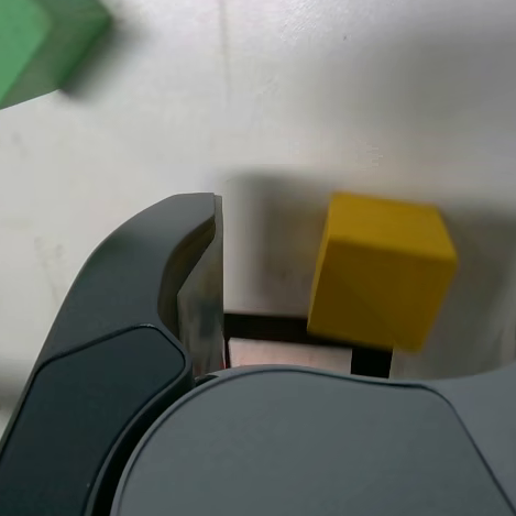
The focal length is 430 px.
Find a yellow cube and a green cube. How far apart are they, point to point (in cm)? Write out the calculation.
Yellow cube: at (387, 260), depth ≈ 13.4 cm
Green cube: at (15, 42), depth ≈ 13.5 cm
Offset in the image plane ≈ 13.6 cm
Depth offset = 13.5 - 13.4 = 0.1 cm
Straight-line distance = sqrt(offset in the image plane^2 + depth offset^2) = sqrt(13.6^2 + 0.1^2) = 13.6 cm
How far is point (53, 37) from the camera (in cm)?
13.8
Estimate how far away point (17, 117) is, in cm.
19.2
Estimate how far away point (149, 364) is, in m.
0.069
